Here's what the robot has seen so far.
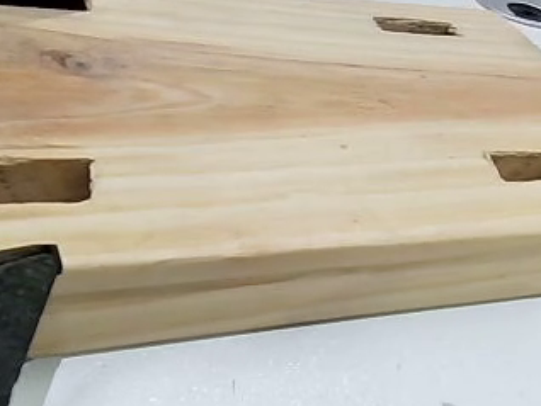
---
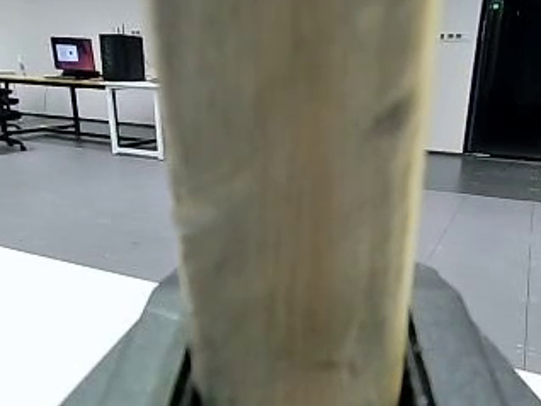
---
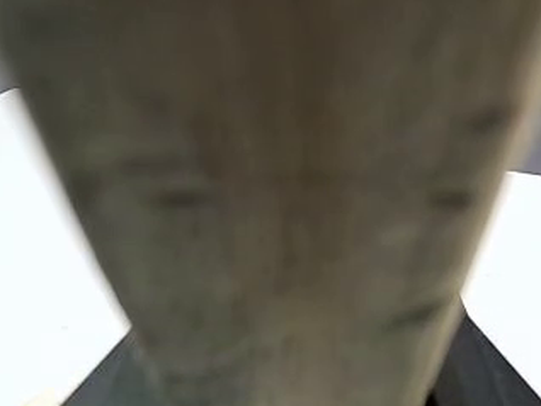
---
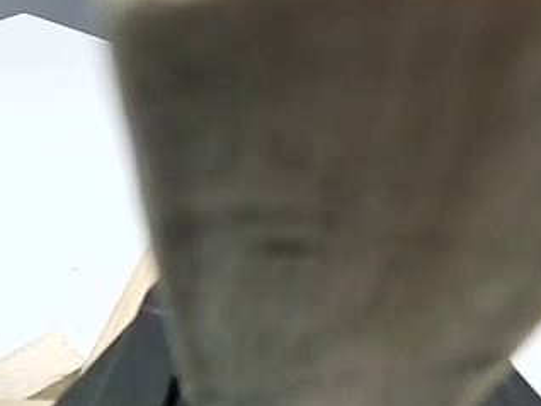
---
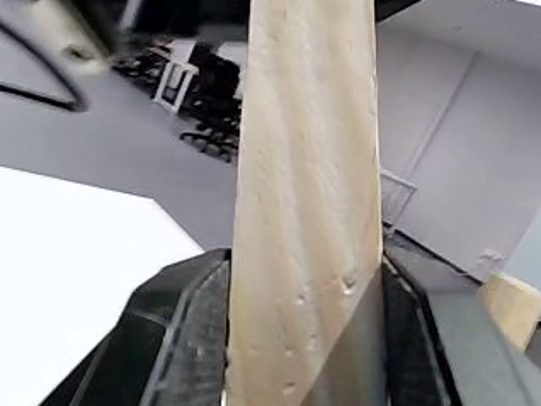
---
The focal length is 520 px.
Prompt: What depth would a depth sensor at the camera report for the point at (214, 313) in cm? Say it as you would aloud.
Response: eight centimetres

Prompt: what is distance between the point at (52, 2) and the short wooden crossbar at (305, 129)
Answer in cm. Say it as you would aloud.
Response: twelve centimetres

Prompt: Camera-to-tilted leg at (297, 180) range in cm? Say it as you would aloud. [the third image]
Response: five centimetres

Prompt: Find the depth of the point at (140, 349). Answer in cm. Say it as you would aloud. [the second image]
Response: six centimetres

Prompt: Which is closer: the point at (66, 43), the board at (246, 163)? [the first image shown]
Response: the board at (246, 163)

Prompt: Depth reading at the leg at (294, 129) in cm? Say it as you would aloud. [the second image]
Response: five centimetres

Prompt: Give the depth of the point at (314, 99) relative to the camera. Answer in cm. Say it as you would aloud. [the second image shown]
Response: five centimetres

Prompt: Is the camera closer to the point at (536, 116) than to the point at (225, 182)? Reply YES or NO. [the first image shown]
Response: NO

